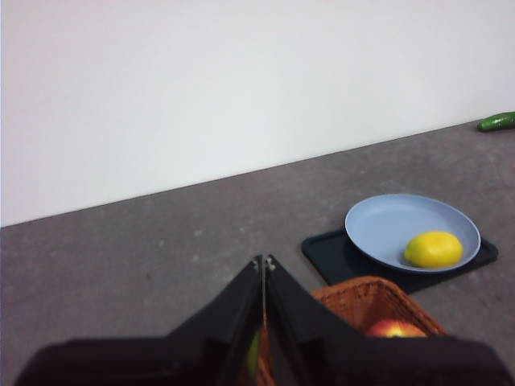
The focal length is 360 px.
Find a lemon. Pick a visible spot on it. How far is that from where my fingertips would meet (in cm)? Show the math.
Where the fingertips would meet: pixel (263, 267), depth ≈ 13.3 cm
Lemon: pixel (434, 248), depth ≈ 50.7 cm
Forward = object depth - fingertip depth = 50.7 - 13.3 = 37.4 cm
Right of the fingertips ≈ 23.6 cm
Down from the fingertips ≈ 5.0 cm
Total distance = √(forward² + right² + down²) = √(37.4² + 23.6² + 5.0²) = 44.5 cm
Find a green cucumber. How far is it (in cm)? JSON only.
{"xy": [498, 121], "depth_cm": 96.8}
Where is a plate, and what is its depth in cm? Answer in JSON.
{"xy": [386, 224], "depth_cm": 64.0}
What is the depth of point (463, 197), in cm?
71.3
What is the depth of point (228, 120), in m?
0.821
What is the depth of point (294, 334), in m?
0.080
